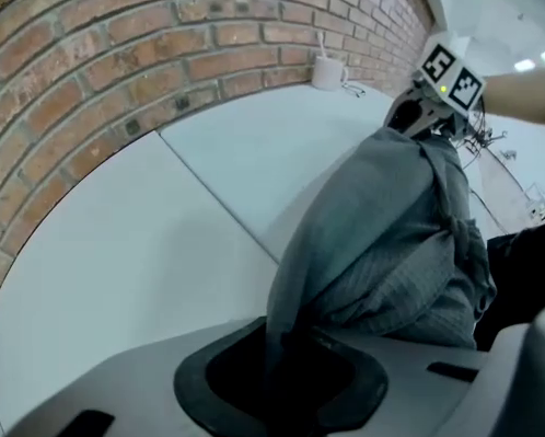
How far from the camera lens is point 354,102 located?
40.5cm

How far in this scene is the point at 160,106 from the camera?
262 millimetres

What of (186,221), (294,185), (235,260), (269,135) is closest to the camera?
(235,260)

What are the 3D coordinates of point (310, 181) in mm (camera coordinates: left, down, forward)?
(-48, -48, 208)

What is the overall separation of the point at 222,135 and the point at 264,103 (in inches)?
6.45

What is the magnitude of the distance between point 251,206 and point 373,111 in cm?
46.8

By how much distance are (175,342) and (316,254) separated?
0.429 feet

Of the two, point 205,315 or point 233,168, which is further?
point 233,168

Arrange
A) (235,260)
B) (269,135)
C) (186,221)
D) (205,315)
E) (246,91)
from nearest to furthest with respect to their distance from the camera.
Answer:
(205,315)
(235,260)
(186,221)
(269,135)
(246,91)

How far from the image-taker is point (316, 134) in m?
0.278

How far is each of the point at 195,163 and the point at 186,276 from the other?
0.535ft

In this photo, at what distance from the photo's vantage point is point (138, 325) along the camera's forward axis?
0.334 feet

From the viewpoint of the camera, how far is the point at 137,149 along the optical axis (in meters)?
0.251

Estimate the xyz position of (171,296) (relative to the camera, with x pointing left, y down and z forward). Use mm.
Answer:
(90, 67, 122)

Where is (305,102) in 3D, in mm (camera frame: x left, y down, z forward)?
(-80, -288, 366)

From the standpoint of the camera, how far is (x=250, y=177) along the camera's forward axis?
20.8 centimetres

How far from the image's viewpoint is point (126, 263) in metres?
0.136

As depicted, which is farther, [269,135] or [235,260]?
[269,135]

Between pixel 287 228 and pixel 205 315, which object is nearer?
pixel 205 315

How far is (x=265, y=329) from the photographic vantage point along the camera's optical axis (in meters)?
0.086

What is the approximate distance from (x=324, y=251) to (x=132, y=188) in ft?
0.853

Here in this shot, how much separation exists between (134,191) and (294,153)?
238 millimetres

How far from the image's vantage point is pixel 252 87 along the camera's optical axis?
369 millimetres
